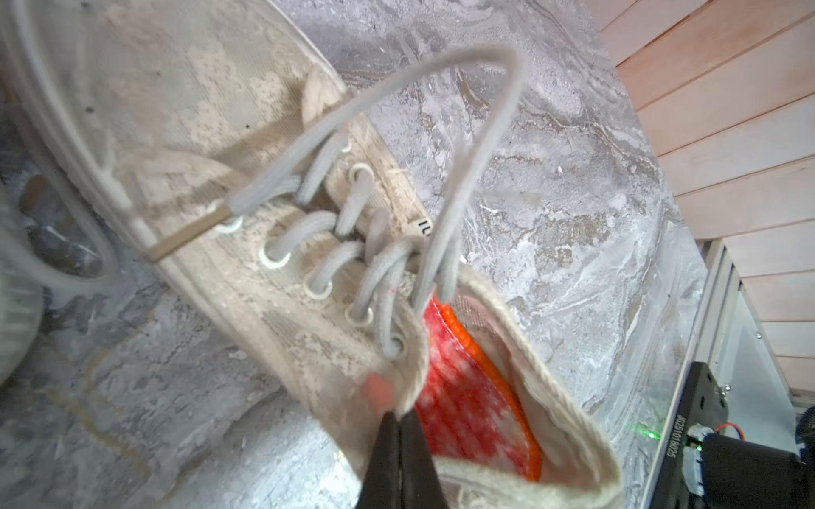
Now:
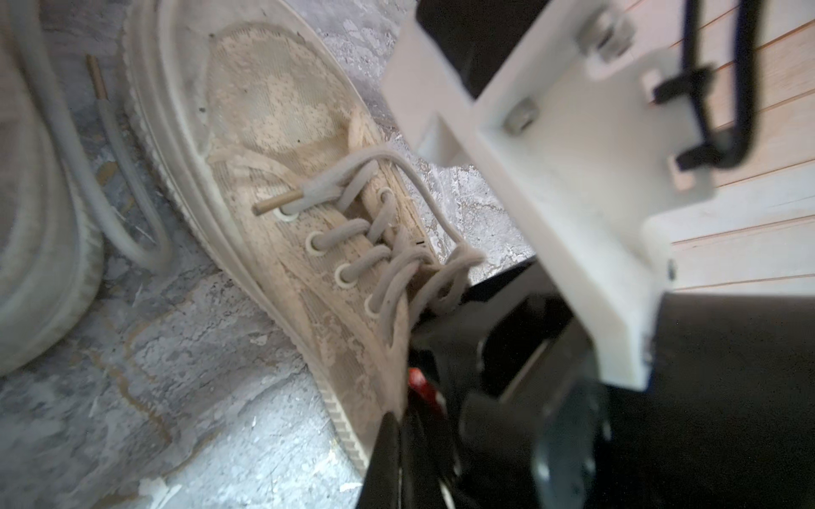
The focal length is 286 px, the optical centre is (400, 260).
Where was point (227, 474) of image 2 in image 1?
[218, 501]
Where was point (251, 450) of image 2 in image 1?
[243, 473]
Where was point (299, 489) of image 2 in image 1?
[304, 508]
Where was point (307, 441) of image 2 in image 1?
[307, 457]
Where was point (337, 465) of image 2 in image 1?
[346, 478]
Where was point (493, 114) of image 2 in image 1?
moved
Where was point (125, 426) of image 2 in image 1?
[96, 464]
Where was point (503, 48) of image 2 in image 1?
moved
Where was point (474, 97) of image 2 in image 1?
moved
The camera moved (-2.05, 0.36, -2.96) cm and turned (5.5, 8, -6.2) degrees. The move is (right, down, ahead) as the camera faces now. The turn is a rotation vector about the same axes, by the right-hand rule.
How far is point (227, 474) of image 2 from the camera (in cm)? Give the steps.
In image 1: (218, 501)
Lens distortion: small, but non-square pixels can throw off triangulation
Depth by eye ≈ 11.8 cm
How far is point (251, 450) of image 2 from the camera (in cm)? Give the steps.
In image 1: (243, 473)
Lens distortion: small, but non-square pixels can throw off triangulation
Depth by eye ≈ 12.4 cm
